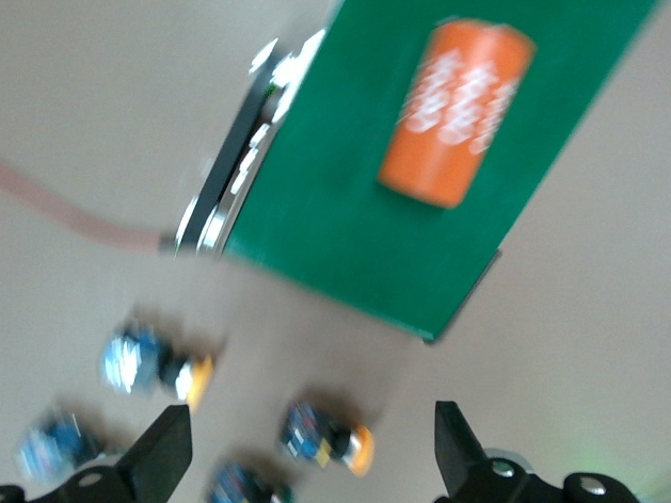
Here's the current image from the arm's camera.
How much distance lies between the yellow-capped button seen at 330,438 and the spot at pixel 383,237, point to point? No need to be exact. Write numbers in words.
Answer: twenty centimetres
Measure the spot at pixel 44,475 to the spot at pixel 140,205, straight line. No need to be exact. Write numbers in words.
Answer: twenty-five centimetres
Please compute the straight-line distance between the spot at pixel 657,473 and the spot at pixel 56,197. No need to be exact. Write numbers in words.
Answer: sixty-three centimetres
Please give distance of the spot at pixel 97,257 from the spot at pixel 18,362. No need to be exact. Write numbers in words.
Answer: twelve centimetres
